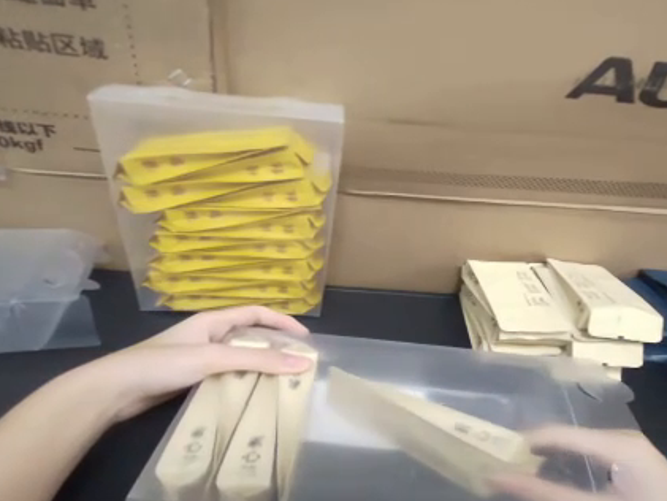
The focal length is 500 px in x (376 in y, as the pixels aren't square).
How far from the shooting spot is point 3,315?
13.67 inches

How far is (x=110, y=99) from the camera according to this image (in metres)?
0.316

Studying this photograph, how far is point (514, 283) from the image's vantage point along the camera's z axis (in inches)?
15.84

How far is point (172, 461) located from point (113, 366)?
0.264ft

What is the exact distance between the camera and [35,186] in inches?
16.73

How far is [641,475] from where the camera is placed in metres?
0.228

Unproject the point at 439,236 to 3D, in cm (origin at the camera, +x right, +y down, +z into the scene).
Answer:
(9.7, -1.5, 44.0)

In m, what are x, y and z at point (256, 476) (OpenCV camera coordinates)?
(-0.035, 0.139, 0.221)

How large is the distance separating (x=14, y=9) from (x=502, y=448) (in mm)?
440

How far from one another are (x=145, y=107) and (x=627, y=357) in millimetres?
393

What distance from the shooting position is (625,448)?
9.31 inches

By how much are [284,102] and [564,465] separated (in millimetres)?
321

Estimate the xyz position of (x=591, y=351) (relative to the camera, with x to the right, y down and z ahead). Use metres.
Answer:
(0.192, 0.098, 0.343)

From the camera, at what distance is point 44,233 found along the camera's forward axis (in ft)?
1.397

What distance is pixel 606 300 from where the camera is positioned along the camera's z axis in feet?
1.171

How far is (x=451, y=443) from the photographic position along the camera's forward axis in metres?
0.257

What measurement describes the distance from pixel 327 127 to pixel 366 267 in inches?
7.01
